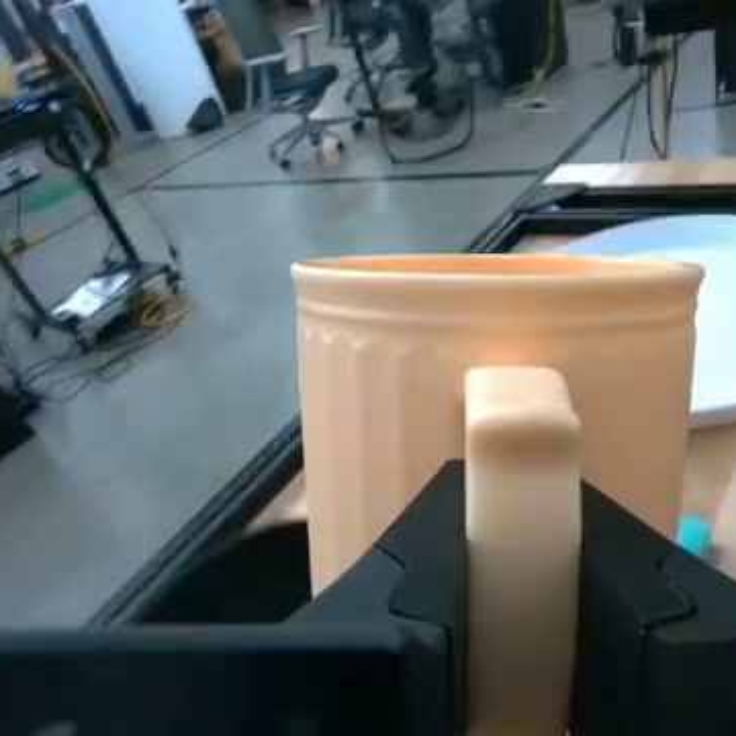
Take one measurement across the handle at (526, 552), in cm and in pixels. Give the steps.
Actual size ≈ 1.3 cm
Endpoints: (469, 552), (579, 552)
Size in the image = 579 - 469 = 110 px
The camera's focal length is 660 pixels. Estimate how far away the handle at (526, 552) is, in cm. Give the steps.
Distance = focal length · actual size / size in the image = 660 · 1.3 / 110 = 7.8 cm
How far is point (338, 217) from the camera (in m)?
3.503
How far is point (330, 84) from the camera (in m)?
4.522
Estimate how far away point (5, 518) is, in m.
2.109
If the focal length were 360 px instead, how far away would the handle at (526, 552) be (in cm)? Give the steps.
Distance = focal length · actual size / size in the image = 360 · 1.3 / 110 = 4.3 cm
